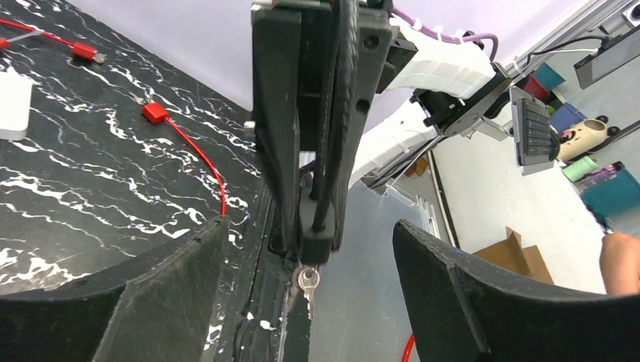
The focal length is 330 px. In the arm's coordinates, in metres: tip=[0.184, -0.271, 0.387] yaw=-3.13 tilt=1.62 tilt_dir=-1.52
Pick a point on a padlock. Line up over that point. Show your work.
Padlock: pixel (315, 226)
Going straight down, the gripper lands: below the image
Offset right in the image ≈ 0.011 m
Offset up in the image ≈ 0.008 m
Image right, in the arm's axes = (cos(yaw), sin(yaw)) = (cos(-3.13), sin(-3.13)) = (-1.000, -0.012)
Image up, in the arm's axes = (-sin(yaw), cos(yaw)) = (0.012, -1.000)
Move = offset right * image right + offset up * image up = 0.011 * (-1.000, -0.012) + 0.008 * (0.012, -1.000) = (-0.011, -0.008) m
New position = tip + move = (0.184, -0.271) + (-0.011, -0.008) = (0.173, -0.279) m
Length of the move = sqrt((-0.011)^2 + (-0.008)^2) = 0.014 m
Lined up already (within 0.02 m)? 0.014 < 0.02, so yes
